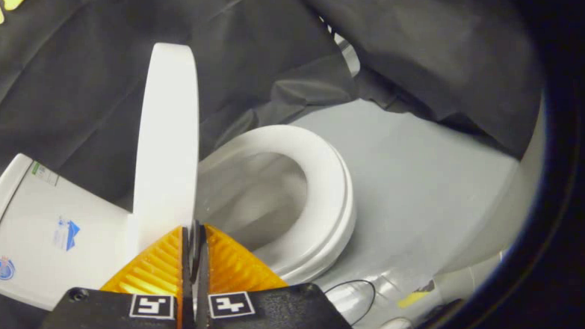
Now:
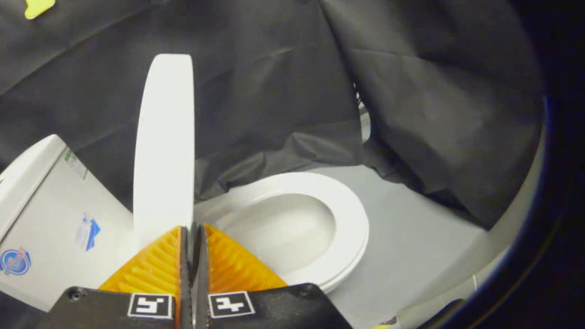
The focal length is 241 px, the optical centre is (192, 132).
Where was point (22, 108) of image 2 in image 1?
[6, 134]
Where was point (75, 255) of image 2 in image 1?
[55, 256]
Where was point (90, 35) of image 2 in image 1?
[37, 50]
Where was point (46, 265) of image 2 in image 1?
[29, 268]
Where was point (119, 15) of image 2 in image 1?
[55, 23]
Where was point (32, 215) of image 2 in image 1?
[8, 228]
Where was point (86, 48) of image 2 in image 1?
[38, 63]
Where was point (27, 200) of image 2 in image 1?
[1, 216]
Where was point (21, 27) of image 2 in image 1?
out of view
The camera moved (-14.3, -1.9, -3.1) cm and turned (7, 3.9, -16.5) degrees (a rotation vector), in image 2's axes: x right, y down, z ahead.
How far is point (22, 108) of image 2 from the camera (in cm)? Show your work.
Same point in image 1: (6, 134)
Lens distortion: too large to triangulate
Depth ≈ 76.4 cm
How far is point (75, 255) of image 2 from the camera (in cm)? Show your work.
Same point in image 1: (55, 256)
Lens distortion: too large to triangulate
Depth ≈ 30.4 cm
